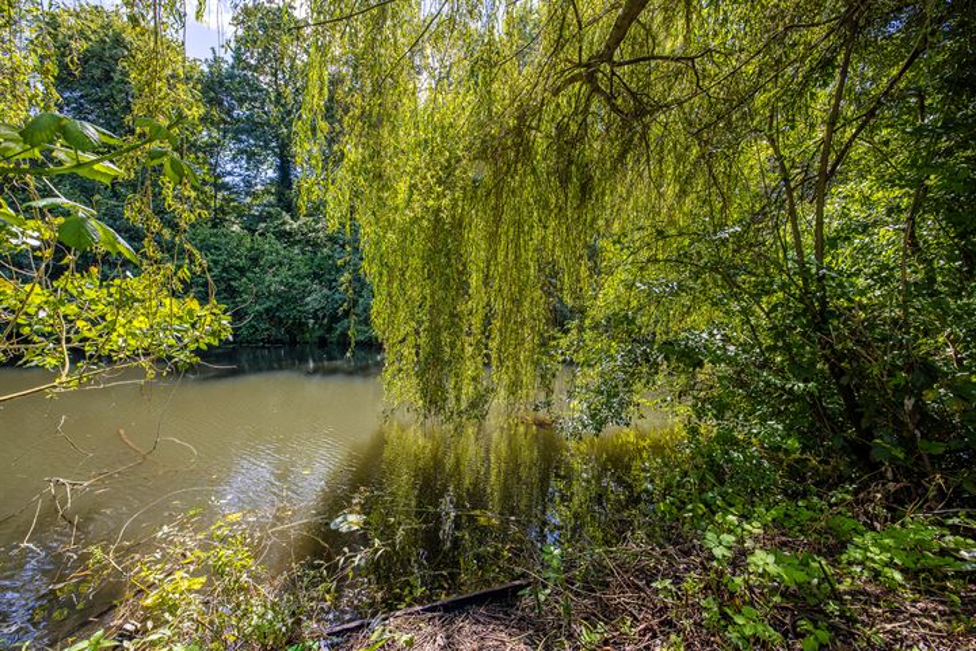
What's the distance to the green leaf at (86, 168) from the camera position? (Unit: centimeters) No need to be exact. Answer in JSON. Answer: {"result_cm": 57}
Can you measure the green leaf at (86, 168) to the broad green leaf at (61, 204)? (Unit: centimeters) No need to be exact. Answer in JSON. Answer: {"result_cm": 5}
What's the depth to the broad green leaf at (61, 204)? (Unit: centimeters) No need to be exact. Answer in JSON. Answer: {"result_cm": 56}
